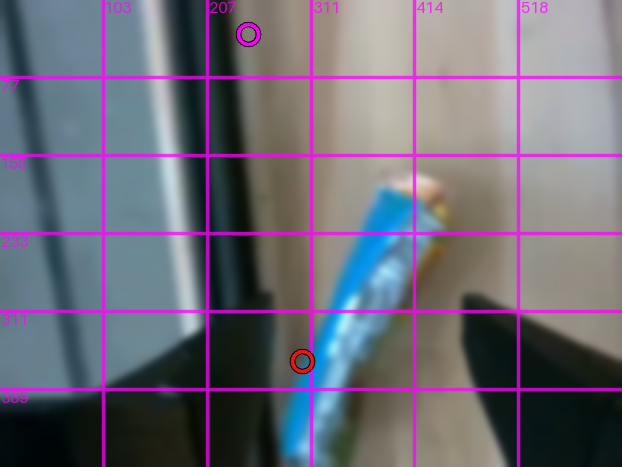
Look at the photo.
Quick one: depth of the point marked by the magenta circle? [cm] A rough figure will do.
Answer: The depth at the point marked by the magenta circle is 17 cm.
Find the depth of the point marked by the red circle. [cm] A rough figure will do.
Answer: From where the picture was taken, the point marked by the red circle is about 18 cm away.
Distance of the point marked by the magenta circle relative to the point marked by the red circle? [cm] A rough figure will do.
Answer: Measured in 3D, the distance from the point marked by the red circle to the point marked by the magenta circle is 14 cm.
